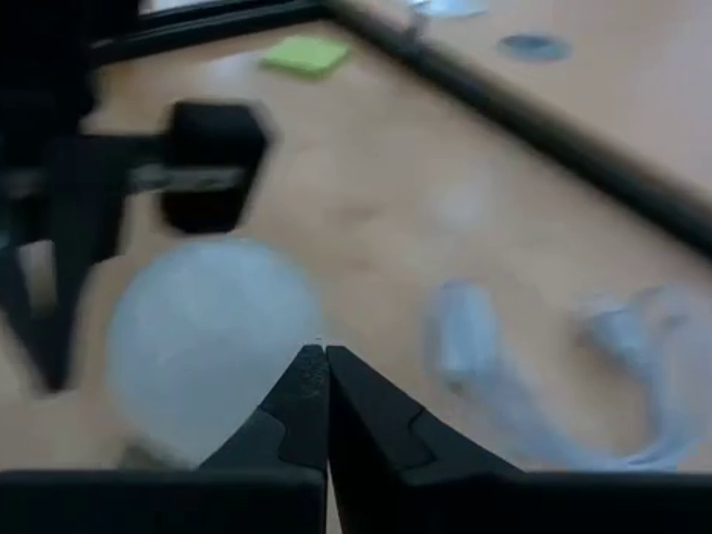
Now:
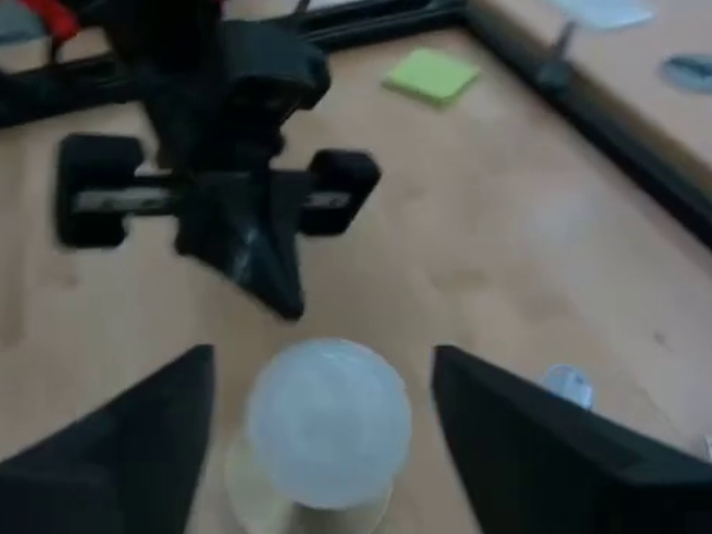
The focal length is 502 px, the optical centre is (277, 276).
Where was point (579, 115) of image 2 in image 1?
[442, 76]
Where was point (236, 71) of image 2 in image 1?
out of view
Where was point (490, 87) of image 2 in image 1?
[361, 62]
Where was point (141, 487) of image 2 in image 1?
on the gripper
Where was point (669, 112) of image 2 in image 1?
[515, 74]
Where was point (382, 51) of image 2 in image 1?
[256, 39]
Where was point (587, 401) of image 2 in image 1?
[488, 299]
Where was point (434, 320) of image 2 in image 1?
[334, 252]
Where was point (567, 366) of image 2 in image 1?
[466, 276]
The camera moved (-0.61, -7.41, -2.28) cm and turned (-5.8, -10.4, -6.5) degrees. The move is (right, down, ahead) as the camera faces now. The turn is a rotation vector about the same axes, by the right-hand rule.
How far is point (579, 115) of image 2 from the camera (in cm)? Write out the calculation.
Same point in image 1: (442, 76)
Lens distortion: small
Corrected for the turn = (442, 76) rotated by (5.8, 10.4, 6.5) degrees = (591, 22)
Parallax in y = 22 - 115 = -93 px
Pixels from centre = 22 - 276 = -254 px
Depth = (focal length * move down - pixels from centre * move ahead) / parallax = (502 * (-7.41) - (-254) * (-2.28)) / (-93) = (-3719.82 - 579.12) / (-93) = -4298.94 / (-93) = 46.2 cm
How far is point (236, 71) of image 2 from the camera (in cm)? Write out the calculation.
Same point in image 1: out of view, so can't triangulate
Estimated depth ≈ 22.9 cm
